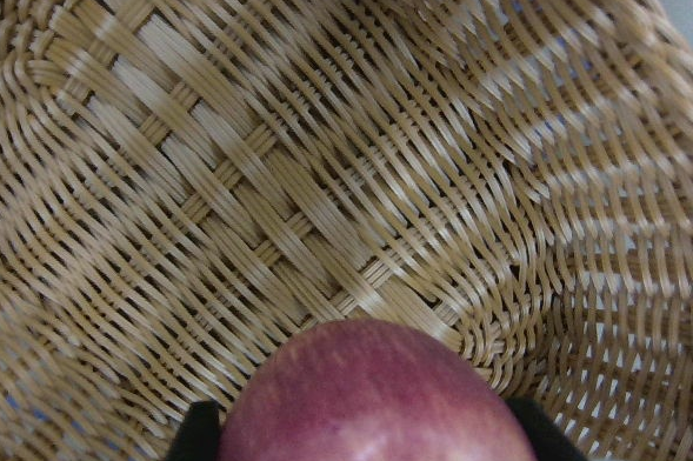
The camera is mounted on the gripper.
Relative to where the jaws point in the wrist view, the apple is 2.3 centimetres up.
